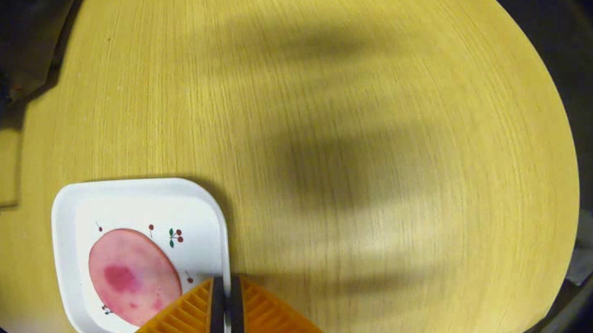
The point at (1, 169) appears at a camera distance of 0.199 metres.
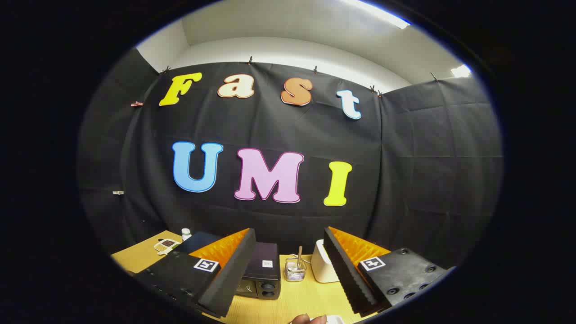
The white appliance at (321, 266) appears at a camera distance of 0.424 metres.
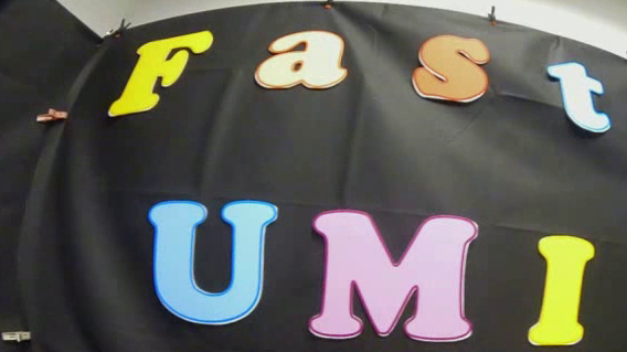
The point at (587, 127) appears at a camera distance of 0.853 metres.
